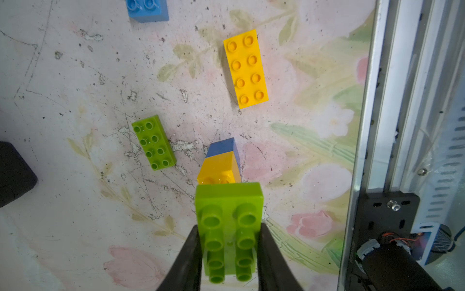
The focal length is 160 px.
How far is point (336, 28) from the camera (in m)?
0.164
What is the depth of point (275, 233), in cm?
25.9
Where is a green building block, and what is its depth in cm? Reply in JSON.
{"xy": [228, 204], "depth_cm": 7.5}
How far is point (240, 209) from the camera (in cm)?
7.4
